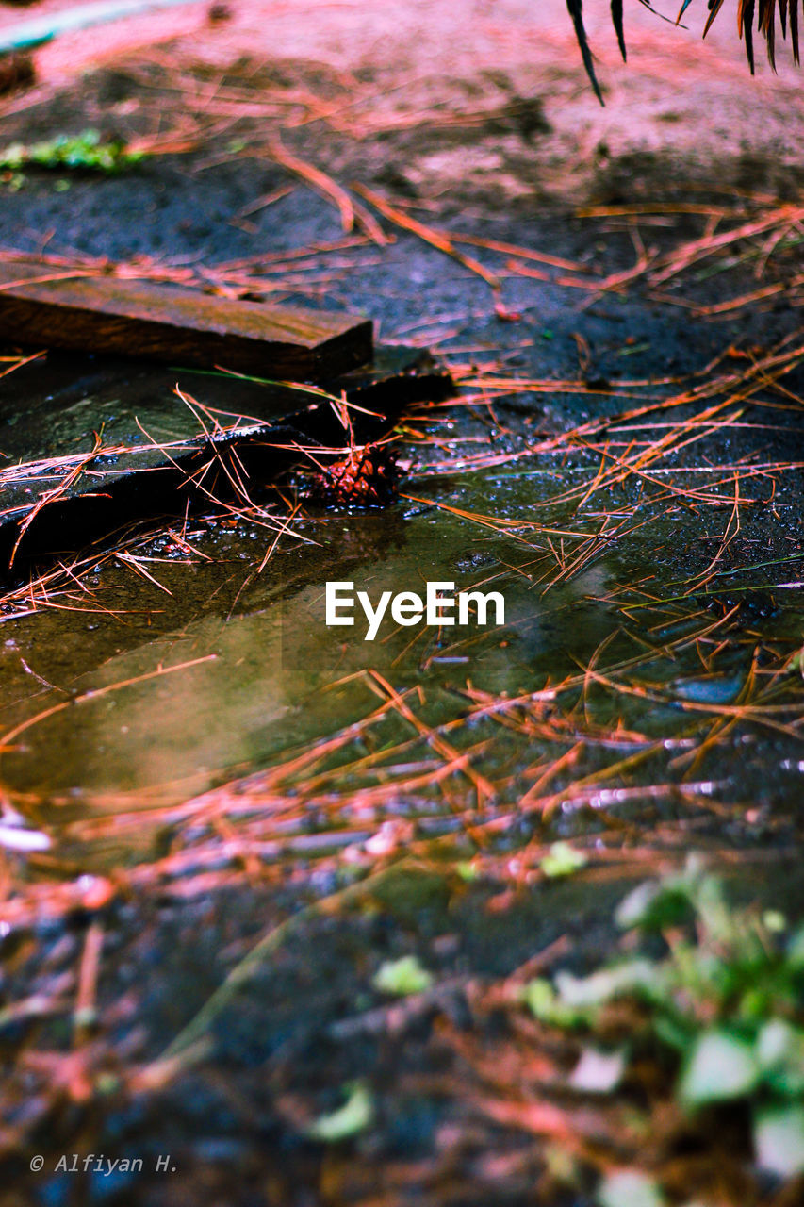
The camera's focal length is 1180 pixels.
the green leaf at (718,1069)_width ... 1 in
